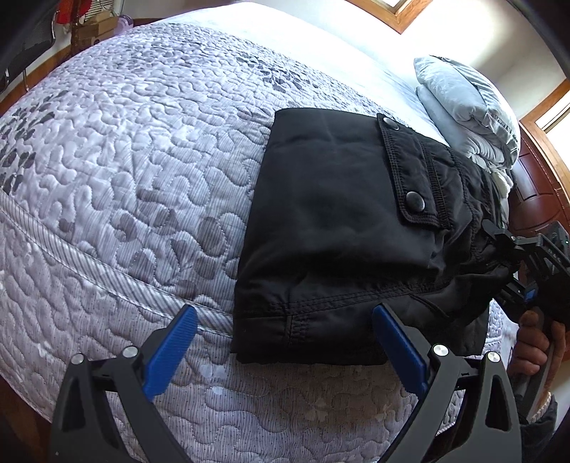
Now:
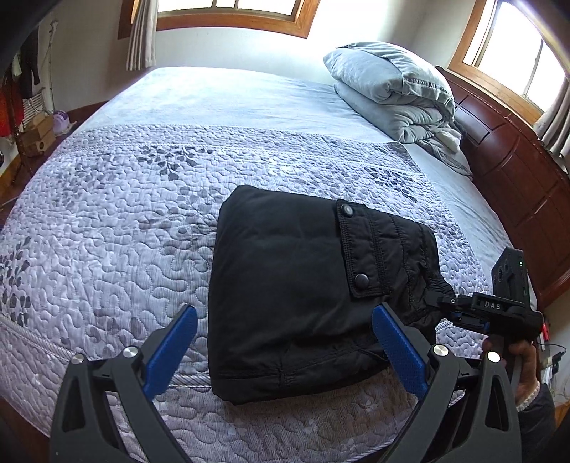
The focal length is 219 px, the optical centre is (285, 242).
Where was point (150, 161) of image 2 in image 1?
[251, 65]
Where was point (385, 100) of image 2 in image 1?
[464, 122]
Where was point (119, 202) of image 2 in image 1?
[212, 83]
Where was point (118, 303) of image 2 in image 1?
[187, 190]
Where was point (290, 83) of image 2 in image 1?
[376, 66]
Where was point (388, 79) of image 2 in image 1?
[474, 105]
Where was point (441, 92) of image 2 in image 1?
[512, 138]
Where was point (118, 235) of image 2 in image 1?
[206, 112]
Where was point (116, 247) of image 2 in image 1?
[199, 123]
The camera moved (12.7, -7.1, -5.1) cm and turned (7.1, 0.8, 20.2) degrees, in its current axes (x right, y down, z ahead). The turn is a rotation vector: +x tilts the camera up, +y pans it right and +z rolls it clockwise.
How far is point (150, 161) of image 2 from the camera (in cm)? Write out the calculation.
In image 1: (251, 65)
Lens distortion: too large to triangulate
Depth by eye ≈ 39.6 cm
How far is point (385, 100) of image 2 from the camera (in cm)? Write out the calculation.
In image 1: (464, 122)
Lens distortion: too large to triangulate
Depth by eye ≈ 79.2 cm
